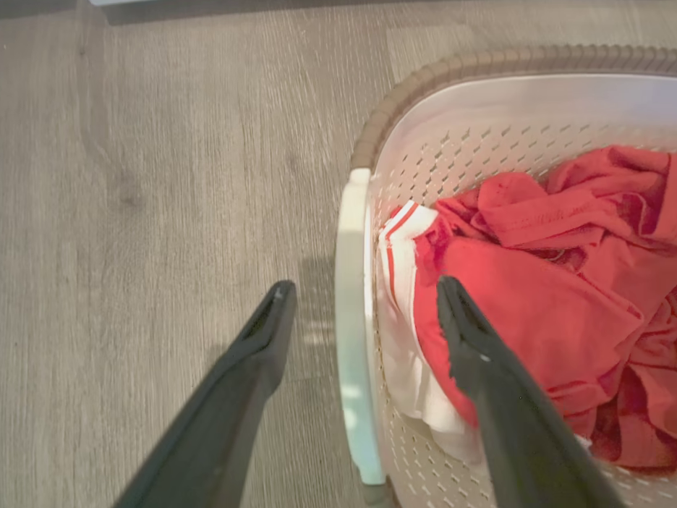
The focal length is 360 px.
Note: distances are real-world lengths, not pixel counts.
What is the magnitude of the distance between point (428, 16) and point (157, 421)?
1.426ft

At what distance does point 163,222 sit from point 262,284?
0.322 feet

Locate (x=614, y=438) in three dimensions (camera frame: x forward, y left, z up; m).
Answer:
(0.201, -0.170, -0.115)

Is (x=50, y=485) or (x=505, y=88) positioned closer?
(x=505, y=88)

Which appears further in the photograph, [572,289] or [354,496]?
[354,496]

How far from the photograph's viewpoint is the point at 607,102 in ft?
0.602

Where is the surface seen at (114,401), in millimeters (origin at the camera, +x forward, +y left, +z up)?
(282, 166, -110)

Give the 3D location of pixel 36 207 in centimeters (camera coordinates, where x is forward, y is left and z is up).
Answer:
(31.8, 25.5, 4.0)

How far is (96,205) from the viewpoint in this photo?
315 millimetres

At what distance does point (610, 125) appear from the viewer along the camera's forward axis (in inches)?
7.87

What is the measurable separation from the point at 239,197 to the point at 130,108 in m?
0.135

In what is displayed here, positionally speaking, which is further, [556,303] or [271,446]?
[271,446]

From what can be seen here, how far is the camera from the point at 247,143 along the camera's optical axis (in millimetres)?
322

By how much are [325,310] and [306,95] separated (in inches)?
7.79

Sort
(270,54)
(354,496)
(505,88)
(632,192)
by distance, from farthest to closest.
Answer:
1. (270,54)
2. (354,496)
3. (632,192)
4. (505,88)

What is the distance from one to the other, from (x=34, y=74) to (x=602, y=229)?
502 millimetres

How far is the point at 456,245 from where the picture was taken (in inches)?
9.27

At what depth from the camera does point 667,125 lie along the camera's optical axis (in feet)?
0.633

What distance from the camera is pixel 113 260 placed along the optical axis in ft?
0.996

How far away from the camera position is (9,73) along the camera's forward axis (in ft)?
1.137

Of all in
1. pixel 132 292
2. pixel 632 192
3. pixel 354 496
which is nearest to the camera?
pixel 632 192

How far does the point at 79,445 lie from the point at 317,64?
0.369 m

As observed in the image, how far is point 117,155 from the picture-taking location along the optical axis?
325mm
